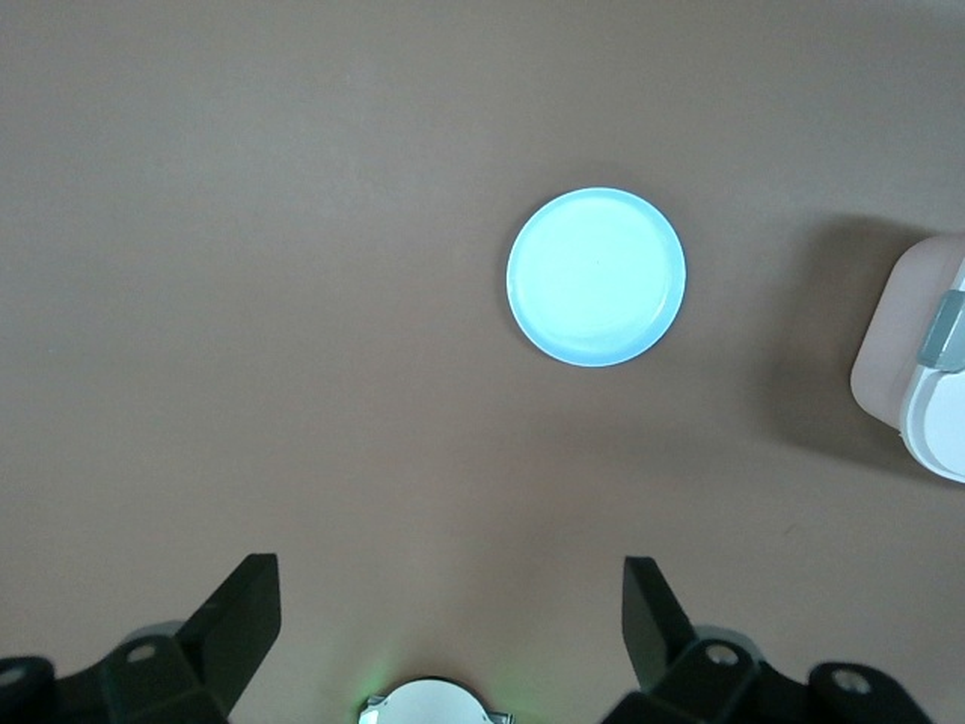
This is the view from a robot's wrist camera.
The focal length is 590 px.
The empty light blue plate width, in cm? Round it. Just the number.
19

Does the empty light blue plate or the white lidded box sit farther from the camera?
empty light blue plate

